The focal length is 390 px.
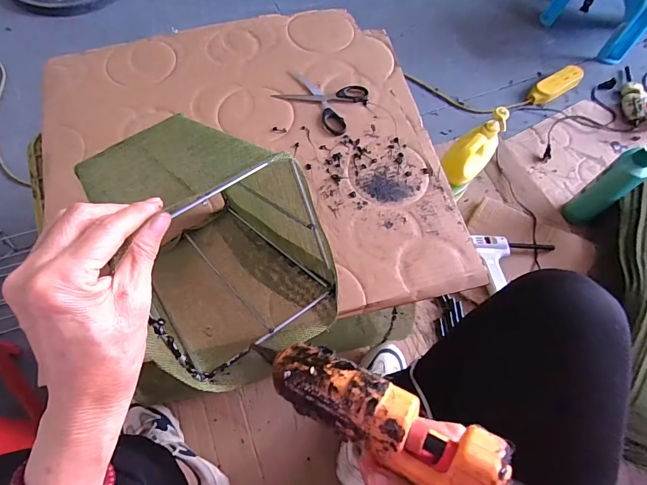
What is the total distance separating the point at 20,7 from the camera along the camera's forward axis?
1159mm

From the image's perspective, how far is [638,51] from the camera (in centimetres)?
127.8

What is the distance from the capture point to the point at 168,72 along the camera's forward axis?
0.633 metres

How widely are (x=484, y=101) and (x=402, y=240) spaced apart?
83.4cm

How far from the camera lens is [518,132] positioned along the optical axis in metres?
1.112

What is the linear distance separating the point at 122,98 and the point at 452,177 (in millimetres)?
628

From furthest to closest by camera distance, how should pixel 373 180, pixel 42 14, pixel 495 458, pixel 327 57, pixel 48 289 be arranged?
pixel 42 14, pixel 327 57, pixel 373 180, pixel 495 458, pixel 48 289

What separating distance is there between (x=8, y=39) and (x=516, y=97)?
1.533 meters

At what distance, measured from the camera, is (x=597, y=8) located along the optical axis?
1228 millimetres

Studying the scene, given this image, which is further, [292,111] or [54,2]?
[54,2]

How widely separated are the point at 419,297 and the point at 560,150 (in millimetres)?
812

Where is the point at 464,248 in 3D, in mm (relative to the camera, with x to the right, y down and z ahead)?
(185, 9, 533)

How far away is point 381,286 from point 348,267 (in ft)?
0.157

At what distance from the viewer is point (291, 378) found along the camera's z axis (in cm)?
27.6

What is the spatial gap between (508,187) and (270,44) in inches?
26.19

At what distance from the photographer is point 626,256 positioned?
0.822 meters

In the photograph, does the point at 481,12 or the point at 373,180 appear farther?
the point at 481,12

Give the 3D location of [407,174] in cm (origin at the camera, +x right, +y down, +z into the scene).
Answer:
(12.2, -10.0, 58.2)

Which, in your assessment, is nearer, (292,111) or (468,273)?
(468,273)

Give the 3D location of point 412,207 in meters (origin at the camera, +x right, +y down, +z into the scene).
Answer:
(0.123, -0.049, 0.558)

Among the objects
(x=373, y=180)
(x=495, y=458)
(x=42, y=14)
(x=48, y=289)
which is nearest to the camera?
(x=48, y=289)

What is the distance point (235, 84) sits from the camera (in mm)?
630

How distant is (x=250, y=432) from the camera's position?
0.709 m
